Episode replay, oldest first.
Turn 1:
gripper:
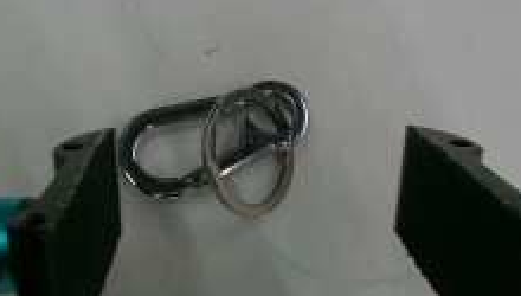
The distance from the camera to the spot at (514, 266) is 7 cm.
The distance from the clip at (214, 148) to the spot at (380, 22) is 6 cm.
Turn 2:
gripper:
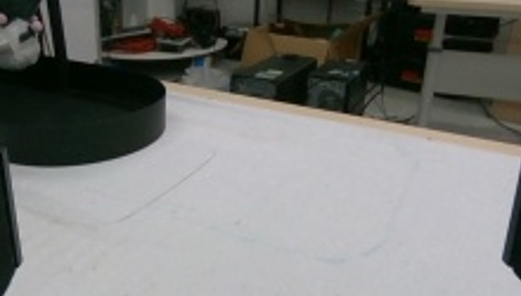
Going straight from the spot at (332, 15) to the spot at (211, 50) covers 78 cm.
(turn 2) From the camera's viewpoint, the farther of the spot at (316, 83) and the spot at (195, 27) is the spot at (195, 27).
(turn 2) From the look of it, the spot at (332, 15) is 323 cm from the camera.
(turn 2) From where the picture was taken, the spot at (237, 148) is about 38 cm away.
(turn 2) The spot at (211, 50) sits 313 cm from the camera.
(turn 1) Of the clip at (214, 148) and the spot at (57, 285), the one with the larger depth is the clip at (214, 148).
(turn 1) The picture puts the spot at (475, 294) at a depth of 8 cm.
